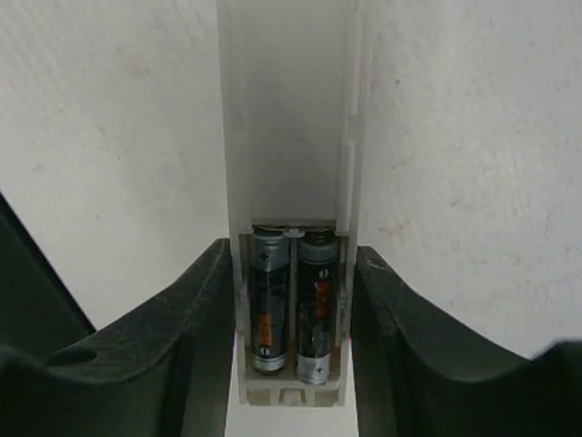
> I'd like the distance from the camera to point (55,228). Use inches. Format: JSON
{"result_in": 7.9}
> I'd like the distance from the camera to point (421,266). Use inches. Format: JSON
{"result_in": 8.0}
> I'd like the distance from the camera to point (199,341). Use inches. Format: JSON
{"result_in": 3.6}
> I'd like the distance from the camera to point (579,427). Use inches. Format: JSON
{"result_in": 1.4}
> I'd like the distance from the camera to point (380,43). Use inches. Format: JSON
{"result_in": 6.3}
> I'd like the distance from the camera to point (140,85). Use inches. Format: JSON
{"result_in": 6.8}
